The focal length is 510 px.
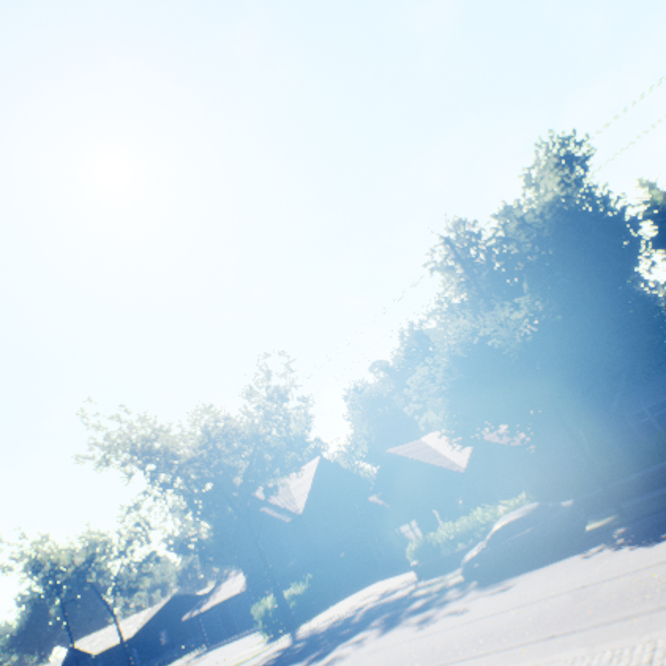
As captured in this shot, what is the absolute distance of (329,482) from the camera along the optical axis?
155 feet

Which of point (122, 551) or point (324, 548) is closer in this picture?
point (324, 548)

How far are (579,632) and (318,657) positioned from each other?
13.1 m

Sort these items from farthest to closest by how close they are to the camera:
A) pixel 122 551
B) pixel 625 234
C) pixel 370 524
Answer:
1. pixel 122 551
2. pixel 370 524
3. pixel 625 234

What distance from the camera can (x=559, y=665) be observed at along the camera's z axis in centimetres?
854

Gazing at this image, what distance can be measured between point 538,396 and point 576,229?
23.3 ft

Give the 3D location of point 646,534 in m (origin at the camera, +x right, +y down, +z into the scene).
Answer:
(8.82, 5.71, 13.83)

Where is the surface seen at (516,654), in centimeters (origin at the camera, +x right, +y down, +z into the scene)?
(379, 664, 1000)

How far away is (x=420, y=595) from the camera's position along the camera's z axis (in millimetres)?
20781

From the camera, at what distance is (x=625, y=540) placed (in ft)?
46.6

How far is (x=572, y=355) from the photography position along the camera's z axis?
67.7 ft

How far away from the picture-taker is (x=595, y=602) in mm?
10694

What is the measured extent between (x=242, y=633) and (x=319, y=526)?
13.8 meters

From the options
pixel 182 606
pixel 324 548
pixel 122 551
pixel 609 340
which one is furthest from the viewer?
pixel 182 606

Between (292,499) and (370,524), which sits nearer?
(370,524)

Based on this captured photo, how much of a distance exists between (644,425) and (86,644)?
2439 inches

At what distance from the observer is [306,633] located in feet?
85.7

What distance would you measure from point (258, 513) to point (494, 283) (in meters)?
32.2

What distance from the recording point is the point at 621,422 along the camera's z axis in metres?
28.0

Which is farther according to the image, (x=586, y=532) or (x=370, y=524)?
(x=370, y=524)

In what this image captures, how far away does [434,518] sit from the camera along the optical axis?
34952 millimetres

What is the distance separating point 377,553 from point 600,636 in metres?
31.1

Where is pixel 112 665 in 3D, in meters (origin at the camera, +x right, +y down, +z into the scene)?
(-27.89, 42.30, 61.96)
